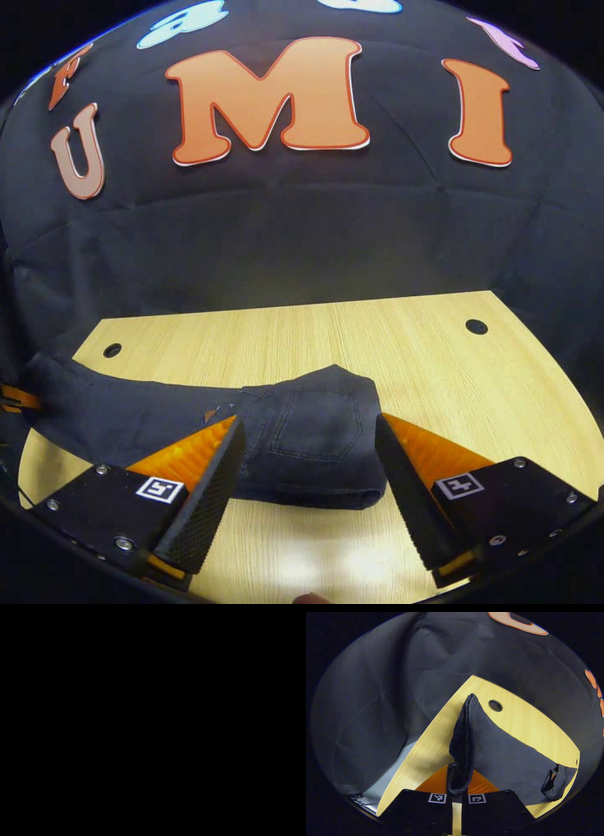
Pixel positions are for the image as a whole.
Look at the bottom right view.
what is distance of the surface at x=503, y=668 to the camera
The surface at x=503, y=668 sits 13.6 in from the camera.
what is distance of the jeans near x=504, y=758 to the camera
The jeans near x=504, y=758 sits 7.6 in from the camera.
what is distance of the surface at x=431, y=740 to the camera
The surface at x=431, y=740 sits 7.5 in from the camera.
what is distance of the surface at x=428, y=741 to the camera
The surface at x=428, y=741 sits 7.4 in from the camera.
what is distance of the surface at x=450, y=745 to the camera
The surface at x=450, y=745 sits 7.1 in from the camera.
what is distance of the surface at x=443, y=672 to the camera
The surface at x=443, y=672 sits 18.7 in from the camera.
